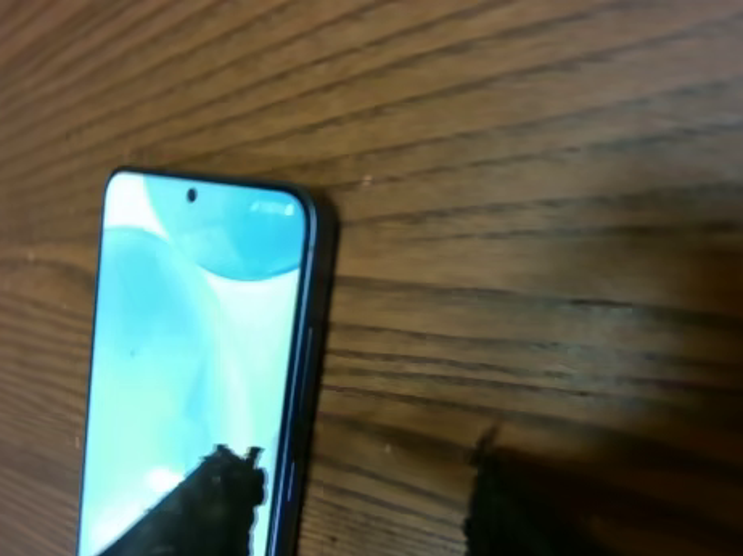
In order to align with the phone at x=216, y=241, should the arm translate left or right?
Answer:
left
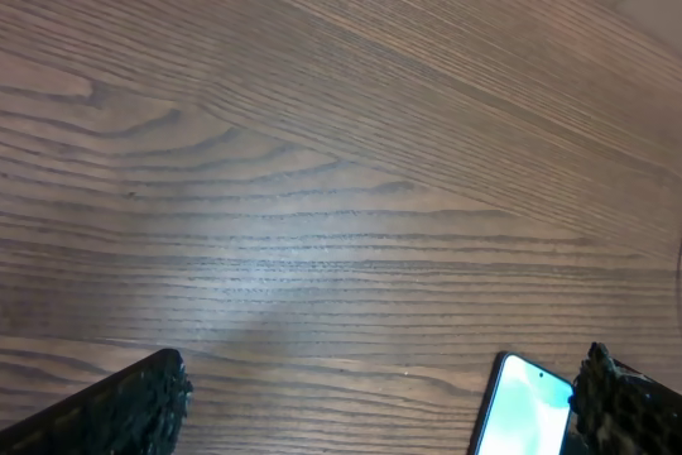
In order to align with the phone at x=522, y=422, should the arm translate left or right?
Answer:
right
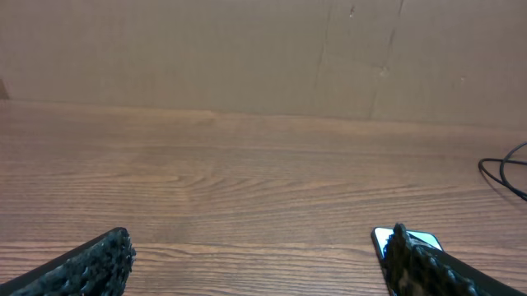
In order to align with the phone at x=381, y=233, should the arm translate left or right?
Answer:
right
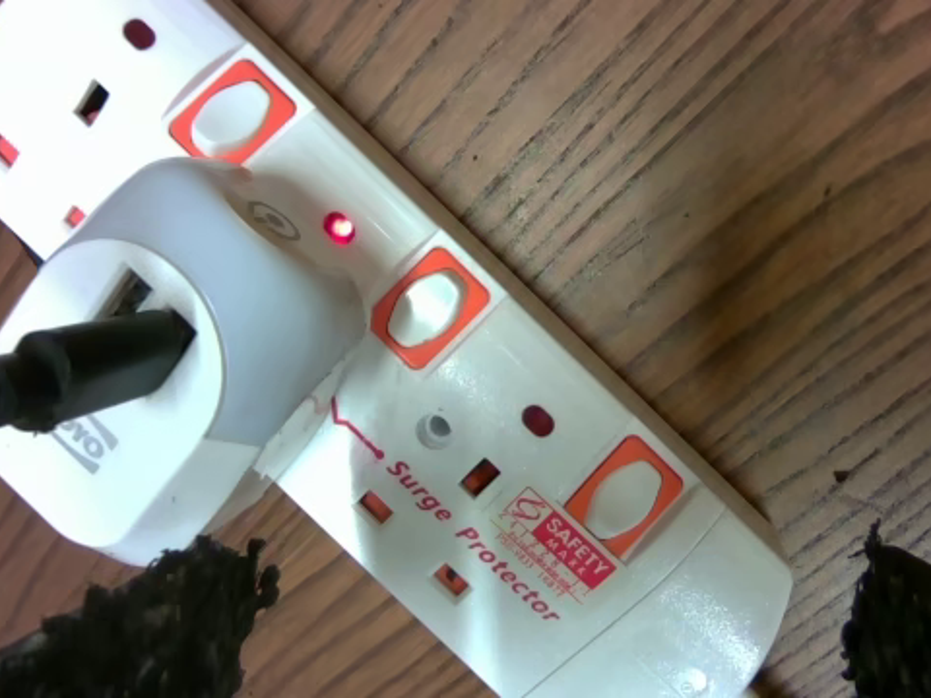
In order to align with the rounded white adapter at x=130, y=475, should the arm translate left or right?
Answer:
left
